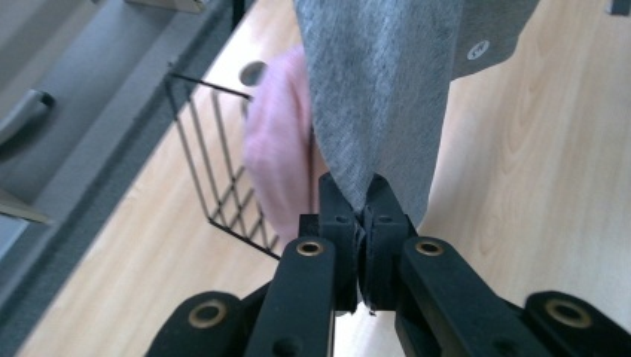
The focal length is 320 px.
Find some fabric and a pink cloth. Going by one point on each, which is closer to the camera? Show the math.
Fabric: pixel (380, 89), depth ≈ 8.5 cm
Pink cloth: pixel (274, 165), depth ≈ 24.1 cm
Depths: 8.5 < 24.1
Closer: fabric
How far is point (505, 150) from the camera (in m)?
0.37
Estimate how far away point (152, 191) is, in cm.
46.4
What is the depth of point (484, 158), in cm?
37.3
